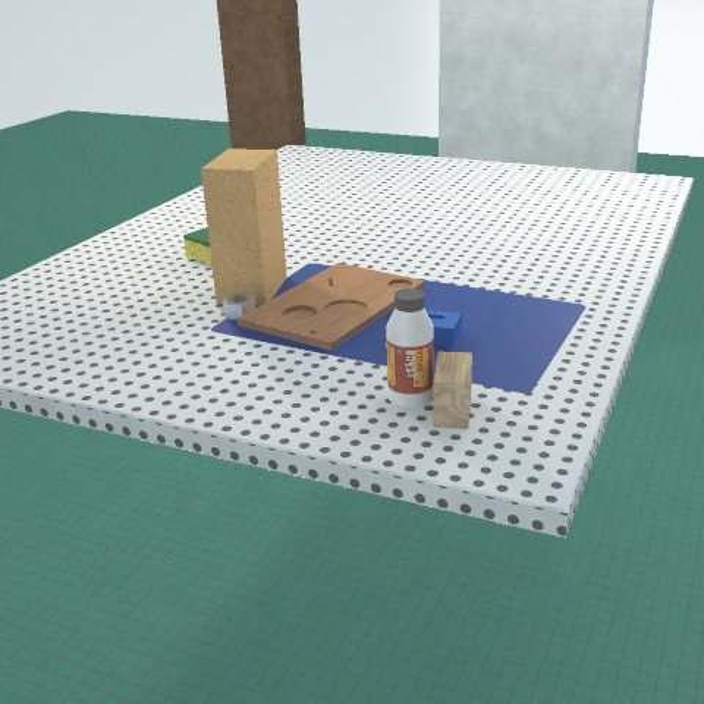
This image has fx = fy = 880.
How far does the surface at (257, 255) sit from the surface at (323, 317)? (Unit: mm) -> 119 mm
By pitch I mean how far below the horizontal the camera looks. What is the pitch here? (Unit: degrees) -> 27 degrees
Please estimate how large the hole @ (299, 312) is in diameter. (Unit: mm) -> 44 mm
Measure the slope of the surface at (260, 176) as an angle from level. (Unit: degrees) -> 90 degrees
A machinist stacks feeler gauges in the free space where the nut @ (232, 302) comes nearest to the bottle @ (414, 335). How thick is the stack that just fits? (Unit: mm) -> 261 mm
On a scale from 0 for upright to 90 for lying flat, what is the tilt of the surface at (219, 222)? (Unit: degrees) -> 0 degrees
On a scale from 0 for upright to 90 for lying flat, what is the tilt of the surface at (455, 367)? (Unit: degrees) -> 90 degrees
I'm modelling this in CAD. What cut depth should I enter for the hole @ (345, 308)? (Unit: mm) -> 5 mm
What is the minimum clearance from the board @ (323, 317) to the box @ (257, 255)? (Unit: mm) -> 6 mm
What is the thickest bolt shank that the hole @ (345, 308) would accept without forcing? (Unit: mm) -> 55 mm
